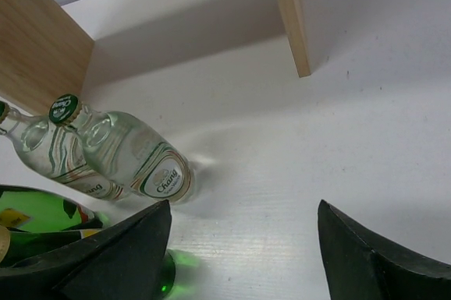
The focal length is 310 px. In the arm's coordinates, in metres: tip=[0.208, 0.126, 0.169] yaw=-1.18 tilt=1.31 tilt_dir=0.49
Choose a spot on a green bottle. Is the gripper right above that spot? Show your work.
Green bottle: pixel (17, 247)
Spot straight below the gripper: (306, 257)
Offset right in the image ≈ -0.167 m
Offset up in the image ≈ -0.009 m (measured parallel to the ground, though from here the point appears above the landing spot)
Image right, in the arm's axes = (cos(yaw), sin(yaw)) = (cos(-1.18), sin(-1.18)) = (0.381, -0.925)
Image up, in the arm's axes = (-sin(yaw), cos(yaw)) = (0.925, 0.381)
Move = offset right * image right + offset up * image up = -0.167 * (0.381, -0.925) + (-0.009) * (0.925, 0.381) = (-0.072, 0.151) m
New position = tip + move = (0.208, 0.126) + (-0.072, 0.151) = (0.136, 0.277) m
Length of the move = sqrt((-0.072)^2 + 0.151^2) = 0.167 m
Lined up (within 0.02 m)? 0.167 >= 0.02, so no
